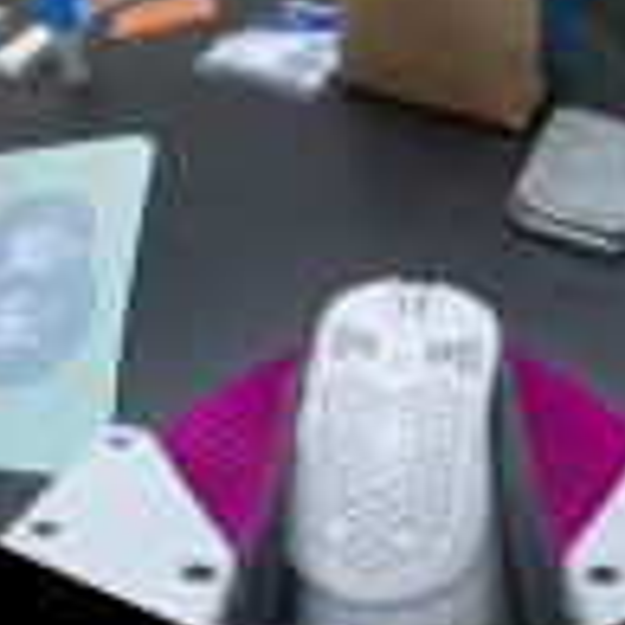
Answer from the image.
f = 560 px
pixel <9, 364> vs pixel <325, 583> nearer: Pixel <325, 583>
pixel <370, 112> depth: 32.6 cm
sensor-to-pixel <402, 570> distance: 10.3 cm
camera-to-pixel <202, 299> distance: 24.8 cm
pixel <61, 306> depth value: 25.1 cm
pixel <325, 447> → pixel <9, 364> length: 17.8 cm
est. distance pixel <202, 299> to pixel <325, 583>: 16.3 cm
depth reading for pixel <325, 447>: 12.1 cm
